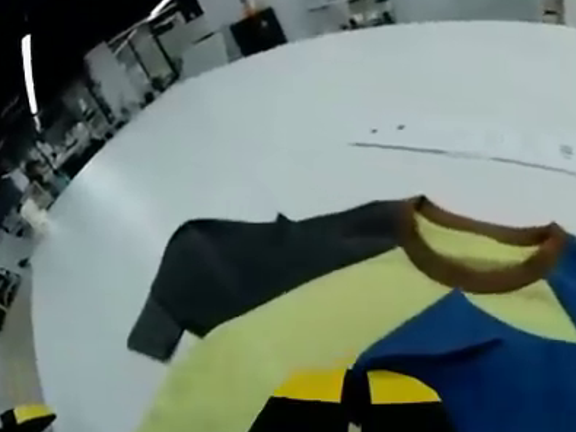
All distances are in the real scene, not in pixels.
Any idea how far the point at (304, 0) is from the point at (355, 12)? Answer in a sentence.
=> The estimated distance from the point at (355, 12) to the point at (304, 0) is 463 millimetres.
What is the range offset of the point at (248, 24) behind the point at (333, 349)? Answer in a sentence.
=> The extra depth of the point at (248, 24) over the point at (333, 349) is 2009 millimetres.
Distance of the point at (368, 186) from the lens? Answer in a sentence.
=> The estimated depth of the point at (368, 186) from the camera is 305 millimetres.
is the camera less than 3000 millimetres away from the point at (304, 0)
=> yes
Range to the point at (514, 282)? Answer in a sentence.
=> Looking through the camera, the point at (514, 282) is about 164 millimetres away.
Can you tell if the point at (96, 280) is closer to the camera than the point at (355, 12)?
=> yes
